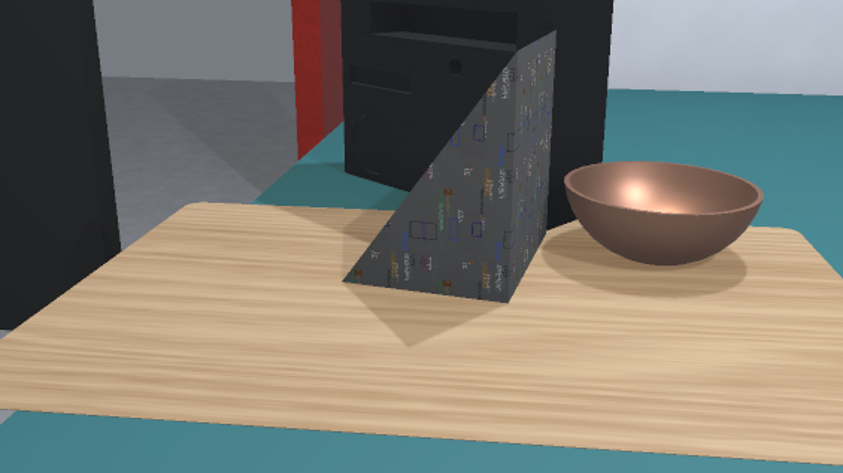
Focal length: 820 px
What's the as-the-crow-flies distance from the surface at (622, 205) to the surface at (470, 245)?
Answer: Approx. 15.8 cm.
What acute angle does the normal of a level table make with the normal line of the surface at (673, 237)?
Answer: Approx. 64 deg.
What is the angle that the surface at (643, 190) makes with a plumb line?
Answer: Approx. 29 deg.
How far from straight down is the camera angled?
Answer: Approx. 70 deg.
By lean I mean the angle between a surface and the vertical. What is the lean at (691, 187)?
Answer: Approx. 23 deg.
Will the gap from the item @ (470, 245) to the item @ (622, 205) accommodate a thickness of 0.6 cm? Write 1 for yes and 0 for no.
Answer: 1
